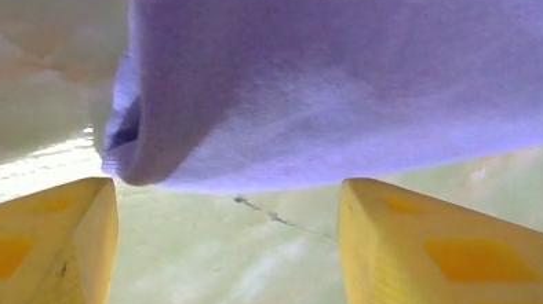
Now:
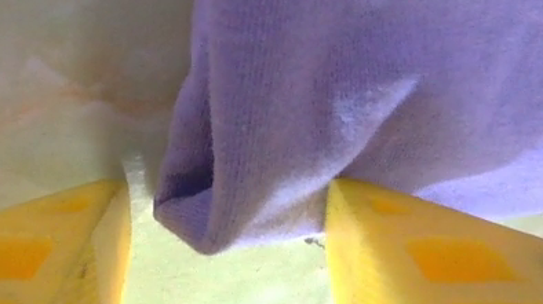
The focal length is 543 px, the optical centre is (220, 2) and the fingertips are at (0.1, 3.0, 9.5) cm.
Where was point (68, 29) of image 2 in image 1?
[24, 9]
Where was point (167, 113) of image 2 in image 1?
[109, 81]
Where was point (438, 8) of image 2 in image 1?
out of view
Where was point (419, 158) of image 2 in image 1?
[326, 119]
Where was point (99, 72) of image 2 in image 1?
[51, 45]
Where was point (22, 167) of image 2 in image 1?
out of view
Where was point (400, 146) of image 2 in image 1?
[310, 110]
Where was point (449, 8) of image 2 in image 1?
out of view
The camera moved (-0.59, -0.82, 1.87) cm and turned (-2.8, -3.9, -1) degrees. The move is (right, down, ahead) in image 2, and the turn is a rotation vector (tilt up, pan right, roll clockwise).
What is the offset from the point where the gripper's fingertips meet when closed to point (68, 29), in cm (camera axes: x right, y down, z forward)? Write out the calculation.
Match in image 1: (24, 9)
Lens distortion: small
With the camera's turn undone = (24, 9) rotated by (2.8, 3.9, 1) degrees = (65, -20)
Shift in y = -20 - 29 = -49 px
Pixels from centre = -20 - 2 = -22 px
Depth = (focal length * move down - pixels from centre * move ahead) / shift = (543 * (-0.82) - (-22) * 1.87) / (-49) = (-445.26 - (-41.14)) / (-49) = -404.12 / (-49) = 8.2 cm
Right of the camera = (x - centre x) * depth / focal length = (68 - 220) * 8.2 / 543 = -2.3 cm
Down from the camera = (y - centre y) * depth / focal length = (29 - 2) * 8.2 / 543 = 0.4 cm
From the fingertips = (right, down, depth) - fingertips = (-2.3, 0.4, 8.2) - (0.1, 3.0, 9.5) = (-2.4, -2.6, -1.3) cm
Would the fingertips close on that exact spot? no
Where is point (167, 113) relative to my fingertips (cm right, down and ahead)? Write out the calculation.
Match in image 1: (109, 81)
Lens distortion: small
With the camera's turn undone = (109, 81) rotated by (2.8, 3.9, 1) degrees = (146, 52)
Shift in y = 52 - 113 = -61 px
Pixels from centre = 52 - 2 = 50 px
Depth = (focal length * move down - pixels from centre * move ahead) / shift = (543 * (-0.82) - 50 * 1.87) / (-61) = (-445.26 - 93.5) / (-61) = -538.76 / (-61) = 8.8 cm
Right of the camera = (x - centre x) * depth / focal length = (167 - 220) * 8.8 / 543 = -0.9 cm
Down from the camera = (y - centre y) * depth / focal length = (113 - 2) * 8.8 / 543 = 1.8 cm
From the fingertips = (right, down, depth) - fingertips = (-0.9, 1.8, 8.8) - (0.1, 3.0, 9.5) = (-1.0, -1.2, -0.7) cm
Would the fingertips close on that exact spot? maybe
